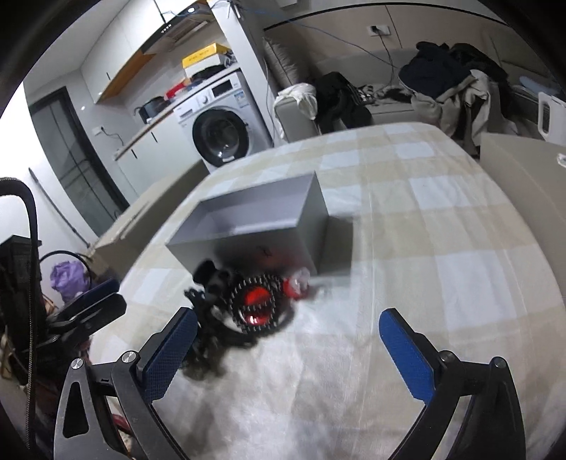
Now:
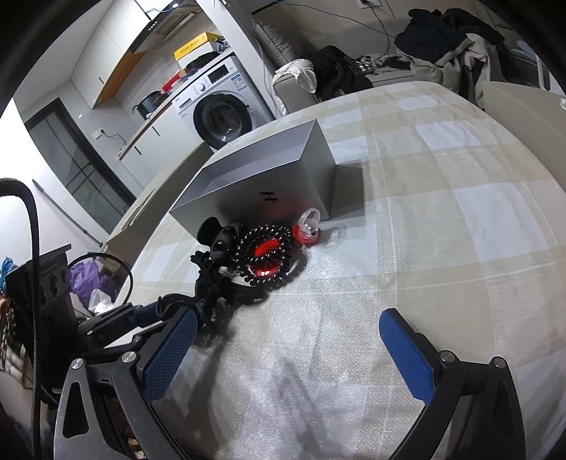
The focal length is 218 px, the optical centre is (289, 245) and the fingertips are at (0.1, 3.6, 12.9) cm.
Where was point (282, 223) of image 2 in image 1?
[273, 273]
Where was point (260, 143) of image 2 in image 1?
[259, 188]
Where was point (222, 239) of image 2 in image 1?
[216, 283]
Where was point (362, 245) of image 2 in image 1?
[345, 306]
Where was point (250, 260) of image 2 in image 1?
[242, 308]
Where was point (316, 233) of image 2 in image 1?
[304, 291]
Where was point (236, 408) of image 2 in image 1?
[226, 436]
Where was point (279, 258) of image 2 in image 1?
[269, 310]
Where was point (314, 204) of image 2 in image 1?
[305, 263]
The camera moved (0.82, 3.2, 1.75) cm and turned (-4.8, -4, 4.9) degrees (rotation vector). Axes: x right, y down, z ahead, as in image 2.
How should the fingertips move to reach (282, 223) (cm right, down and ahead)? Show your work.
Same point in image 1: (273, 273)
Lens distortion: small
Without the rotation = (273, 273) rotated by (4.8, 4, -4.9) degrees = (290, 255)
Parallax in y = 255 − 223 = 32 px
Pixels from centre = 255 − 245 = 10 px
Depth = (focal length × move down − pixels from centre × move ahead) / parallax = (218 × 3.2 − 10 × 1.75) / 32 = (697.6 − 17.5) / 32 = 680.1 / 32 = 21.3 cm
Right of the camera = (x − centre x) × depth / focal length = (282 − 289) × 21.3 / 218 = -0.7 cm
Down from the camera = (y − centre y) × depth / focal length = (223 − 245) × 21.3 / 218 = -2.1 cm
Offset = (right, down, depth) − fingertips = (-0.7, -2.1, 21.3) − (0.1, 3.6, 12.9) = (-0.8, -5.7, 8.4) cm
Between the fingers? no
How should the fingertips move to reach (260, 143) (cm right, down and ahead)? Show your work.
Same point in image 1: (259, 188)
Lens distortion: too large to triangulate
Estimated depth ≈ 24.7 cm
Right of the camera ≈ -3.5 cm
Down from the camera ≈ -12.6 cm
Offset = (right, down, depth) − fingertips = (-3.5, -12.6, 24.7) − (0.1, 3.6, 12.9) = (-3.6, -16.2, 11.8) cm
Between the fingers? no
